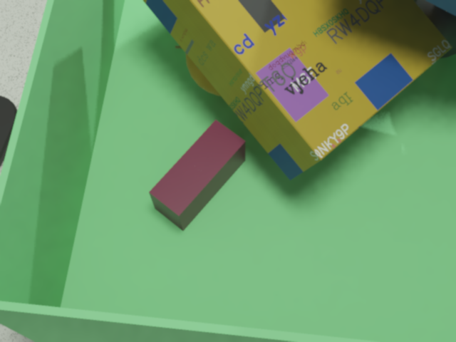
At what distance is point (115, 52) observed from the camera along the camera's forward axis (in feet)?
2.106

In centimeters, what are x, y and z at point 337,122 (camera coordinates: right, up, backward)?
(8.1, 3.6, -48.5)

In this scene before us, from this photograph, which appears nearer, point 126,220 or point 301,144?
point 301,144

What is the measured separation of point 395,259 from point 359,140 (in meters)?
0.114

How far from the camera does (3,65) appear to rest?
64.2 cm

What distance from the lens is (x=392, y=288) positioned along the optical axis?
1.784 ft

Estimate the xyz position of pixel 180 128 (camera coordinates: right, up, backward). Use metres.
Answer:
(-0.044, 0.039, -0.607)

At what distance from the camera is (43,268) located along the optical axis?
493 millimetres

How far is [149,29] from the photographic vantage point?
651 mm

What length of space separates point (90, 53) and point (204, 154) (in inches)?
5.23

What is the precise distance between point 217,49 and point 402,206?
218 millimetres

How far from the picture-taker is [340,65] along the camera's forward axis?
0.498 m

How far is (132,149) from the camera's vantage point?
0.600 m

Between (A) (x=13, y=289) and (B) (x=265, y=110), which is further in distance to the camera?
(B) (x=265, y=110)

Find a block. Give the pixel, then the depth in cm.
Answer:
[199, 174], 54.4 cm

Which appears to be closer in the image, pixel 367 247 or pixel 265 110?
pixel 265 110

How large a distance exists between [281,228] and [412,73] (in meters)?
0.169

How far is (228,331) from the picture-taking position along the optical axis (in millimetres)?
369
